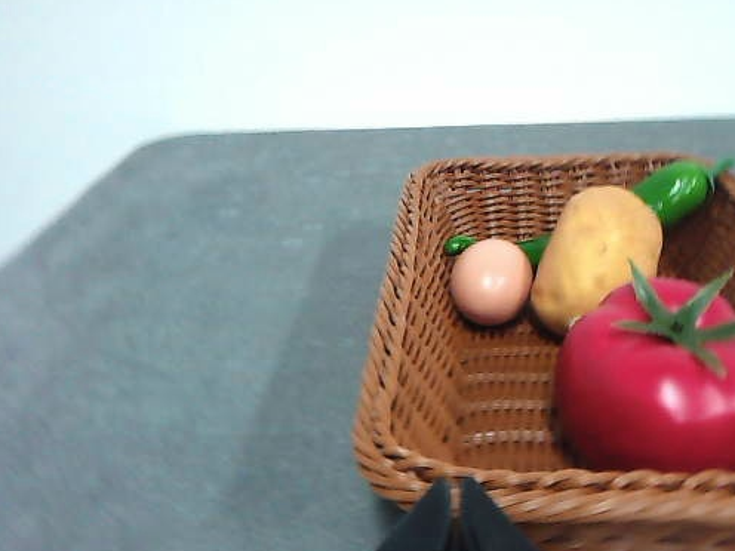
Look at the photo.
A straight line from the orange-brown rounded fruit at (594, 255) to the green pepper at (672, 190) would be 105 millimetres long.
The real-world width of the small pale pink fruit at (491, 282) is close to 41 millimetres.
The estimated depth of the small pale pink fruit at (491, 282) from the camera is 338 millimetres.
